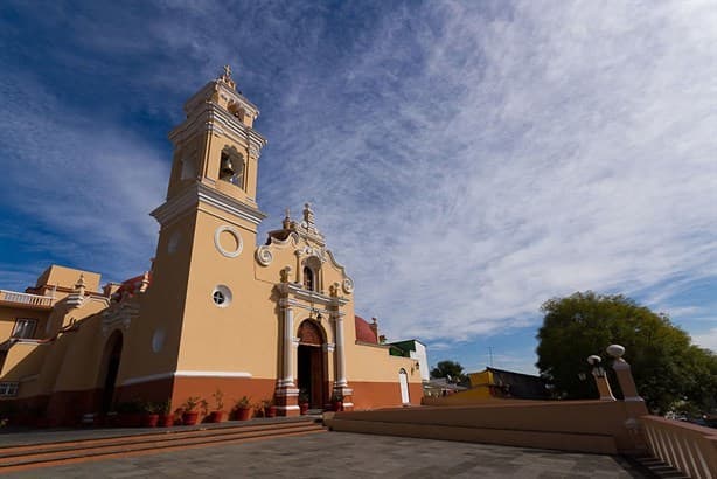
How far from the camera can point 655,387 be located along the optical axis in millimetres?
23125

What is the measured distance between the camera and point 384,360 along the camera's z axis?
1927cm

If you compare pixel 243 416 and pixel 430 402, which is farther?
pixel 430 402

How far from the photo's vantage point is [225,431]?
30.2 ft

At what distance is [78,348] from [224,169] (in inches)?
395

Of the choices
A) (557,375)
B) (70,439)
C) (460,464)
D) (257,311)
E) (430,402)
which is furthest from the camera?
(557,375)

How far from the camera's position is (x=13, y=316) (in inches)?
844

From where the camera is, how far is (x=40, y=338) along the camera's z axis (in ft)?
72.1

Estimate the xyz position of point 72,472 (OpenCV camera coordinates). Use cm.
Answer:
(-471, 385, 576)

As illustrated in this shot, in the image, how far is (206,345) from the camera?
464 inches

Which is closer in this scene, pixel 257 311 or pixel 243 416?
pixel 243 416

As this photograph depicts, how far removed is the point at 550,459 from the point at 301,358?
12604 mm

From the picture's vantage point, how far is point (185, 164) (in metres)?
15.9

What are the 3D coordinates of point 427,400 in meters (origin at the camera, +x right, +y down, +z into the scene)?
(4.40, 10.16, 22.08)

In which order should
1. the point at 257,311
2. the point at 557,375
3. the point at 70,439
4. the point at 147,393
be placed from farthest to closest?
the point at 557,375
the point at 257,311
the point at 147,393
the point at 70,439

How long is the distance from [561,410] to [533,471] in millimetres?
2857

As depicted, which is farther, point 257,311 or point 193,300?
point 257,311

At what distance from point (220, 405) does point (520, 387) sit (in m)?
29.7

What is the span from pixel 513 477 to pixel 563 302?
2650 cm

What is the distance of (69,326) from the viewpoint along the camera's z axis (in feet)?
57.6

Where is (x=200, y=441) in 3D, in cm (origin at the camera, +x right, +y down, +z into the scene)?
(-388, 494, 855)

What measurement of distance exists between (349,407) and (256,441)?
7054mm

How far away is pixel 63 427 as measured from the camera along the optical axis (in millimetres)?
13469
